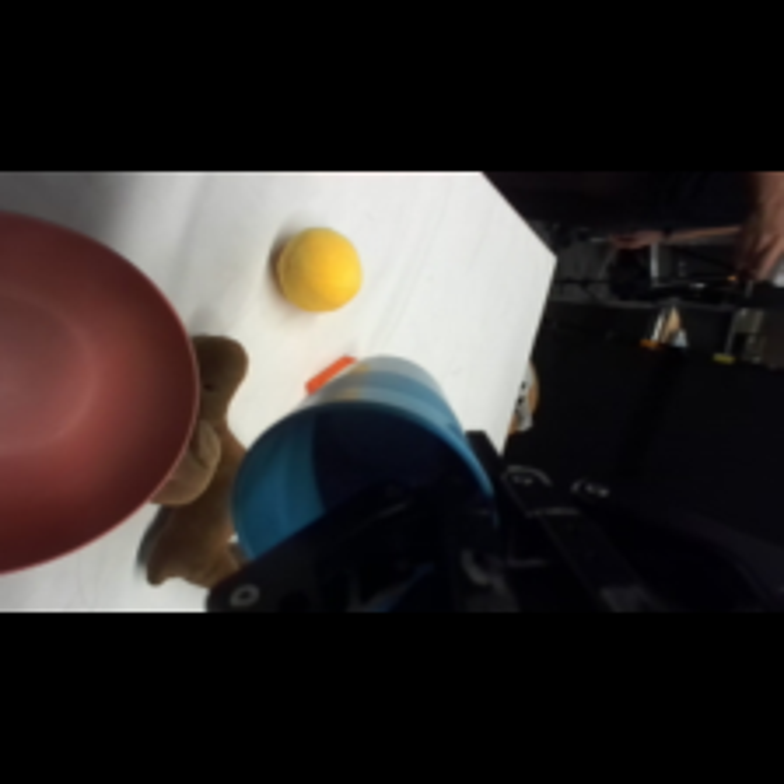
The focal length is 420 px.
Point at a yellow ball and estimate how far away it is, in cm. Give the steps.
Position in the image: (320, 271)
Opposite edges: (278, 269), (358, 269)
Span in pixels = 358 - 278 = 80 px
Actual span ~ 6.2 cm
Depth = focal length * actual span / span in pixels = 420 * 6.2 / 80 = 32.5 cm
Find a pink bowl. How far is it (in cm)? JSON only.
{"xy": [99, 386], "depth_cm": 26.7}
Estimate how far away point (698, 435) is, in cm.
123.3
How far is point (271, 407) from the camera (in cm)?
37.9
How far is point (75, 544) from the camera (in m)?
0.233
